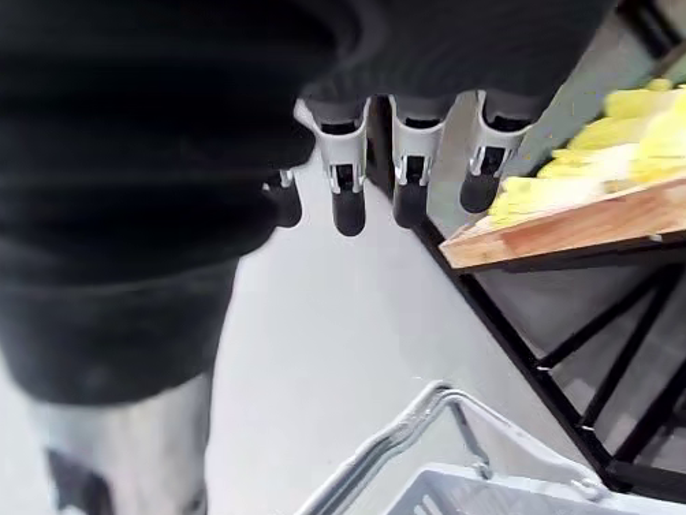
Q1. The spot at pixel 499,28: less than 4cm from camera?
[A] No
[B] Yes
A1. [A] No

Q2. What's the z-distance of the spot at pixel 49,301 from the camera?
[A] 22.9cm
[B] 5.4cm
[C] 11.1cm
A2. [B] 5.4cm

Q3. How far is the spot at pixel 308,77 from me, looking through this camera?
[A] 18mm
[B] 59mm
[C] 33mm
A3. [B] 59mm

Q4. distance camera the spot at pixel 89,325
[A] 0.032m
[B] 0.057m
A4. [B] 0.057m

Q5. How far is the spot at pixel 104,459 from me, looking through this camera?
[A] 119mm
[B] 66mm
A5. [B] 66mm

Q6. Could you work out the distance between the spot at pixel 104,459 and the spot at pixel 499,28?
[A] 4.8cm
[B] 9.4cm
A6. [B] 9.4cm

